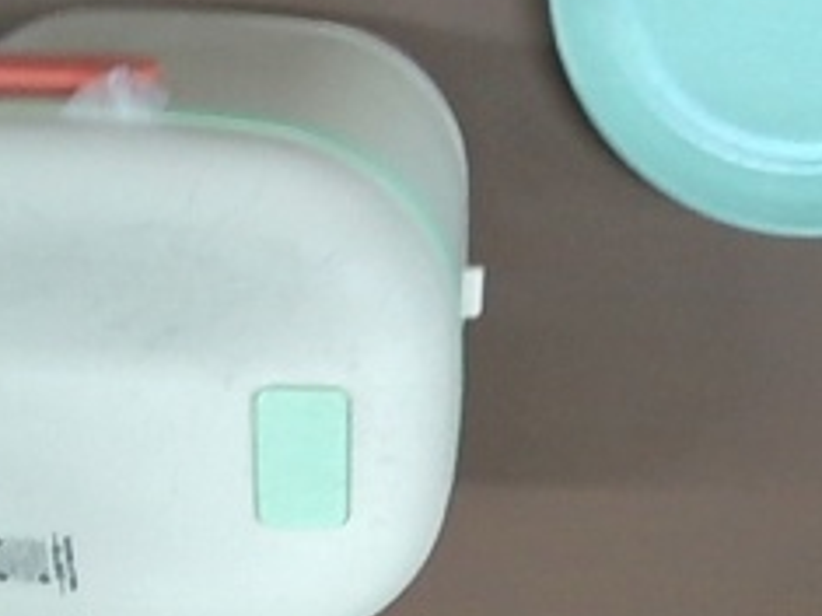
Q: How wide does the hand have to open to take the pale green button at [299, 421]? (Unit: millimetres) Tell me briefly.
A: To grasp the pale green button at [299, 421], the gripper must open about 25 millimetres.
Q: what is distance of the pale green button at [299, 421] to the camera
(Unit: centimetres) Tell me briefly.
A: The pale green button at [299, 421] appears at a camera distance of 35.8 centimetres.
